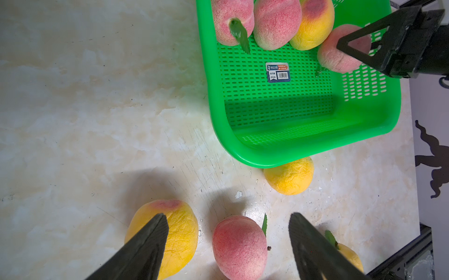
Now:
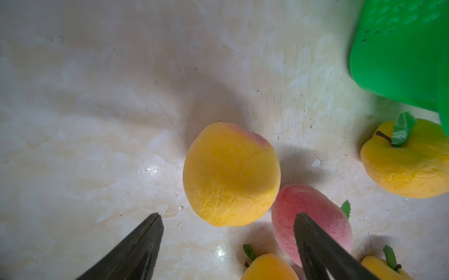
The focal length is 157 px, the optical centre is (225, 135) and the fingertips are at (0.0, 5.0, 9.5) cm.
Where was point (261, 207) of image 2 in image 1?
[181, 253]
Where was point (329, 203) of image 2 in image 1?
[244, 224]
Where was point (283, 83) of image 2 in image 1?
[189, 155]
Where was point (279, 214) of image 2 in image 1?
[215, 249]
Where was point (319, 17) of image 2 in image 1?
[197, 110]
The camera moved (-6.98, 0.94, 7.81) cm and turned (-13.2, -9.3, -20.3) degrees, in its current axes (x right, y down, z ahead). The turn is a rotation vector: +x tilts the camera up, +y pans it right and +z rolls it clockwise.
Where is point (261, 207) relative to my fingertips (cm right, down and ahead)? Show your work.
In image 1: (181, 253)
Lens distortion: small
Without the rotation = (181, 253) rotated by (13.2, 9.3, 20.3) degrees = (184, 187)
Parallax in x = 184 − 261 = -77 px
Pixels from centre = 184 − 225 = -41 px
Depth = (focal length × move right − pixels from centre × move ahead) / parallax = (157 × (-6.98) − (-41) × 7.81) / (-77) = (-1095.86 − (-320.21)) / (-77) = -775.65 / (-77) = 10.1 cm
Right of the camera ≈ 2.3 cm
Down from the camera ≈ 4.4 cm
Offset = (right, down, depth) − fingertips = (2.3, 4.4, 10.1) − (0.0, 5.0, 9.5) = (2.3, -0.6, 0.6) cm
Would the fingertips close on that exact spot? maybe
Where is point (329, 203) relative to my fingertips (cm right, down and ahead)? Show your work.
In image 1: (244, 224)
Lens distortion: small
Without the rotation = (244, 224) rotated by (13.2, 9.3, 20.3) degrees = (243, 188)
Parallax in x = 243 − 329 = -86 px
Pixels from centre = 243 − 225 = 18 px
Depth = (focal length × move right − pixels from centre × move ahead) / parallax = (157 × (-6.98) − 18 × 7.81) / (-86) = (-1095.86 − 140.58) / (-86) = -1236.44 / (-86) = 14.4 cm
Right of the camera ≈ 9.6 cm
Down from the camera ≈ 5.9 cm
Offset = (right, down, depth) − fingertips = (9.6, 5.9, 14.4) − (0.0, 5.0, 9.5) = (9.6, 0.9, 4.9) cm
Would the fingertips close on that exact spot? no
